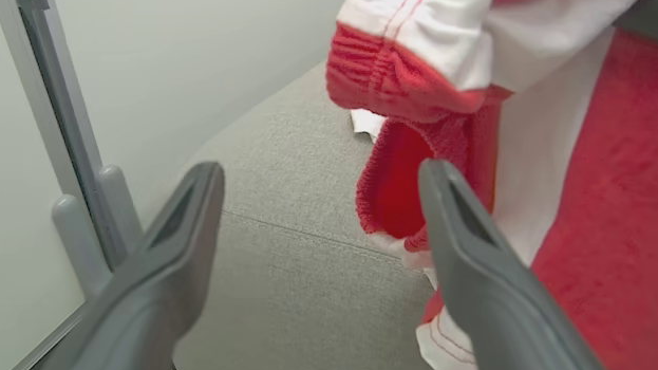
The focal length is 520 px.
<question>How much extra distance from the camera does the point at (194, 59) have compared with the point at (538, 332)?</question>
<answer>79.4 centimeters</answer>
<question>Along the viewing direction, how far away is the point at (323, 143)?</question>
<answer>48.1 centimeters</answer>
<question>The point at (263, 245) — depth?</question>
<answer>42.7 centimeters</answer>
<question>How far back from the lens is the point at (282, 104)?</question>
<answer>59.8 centimeters</answer>
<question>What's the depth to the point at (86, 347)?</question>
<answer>6.9 centimeters</answer>
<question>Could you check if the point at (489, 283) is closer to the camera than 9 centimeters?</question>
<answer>Yes</answer>
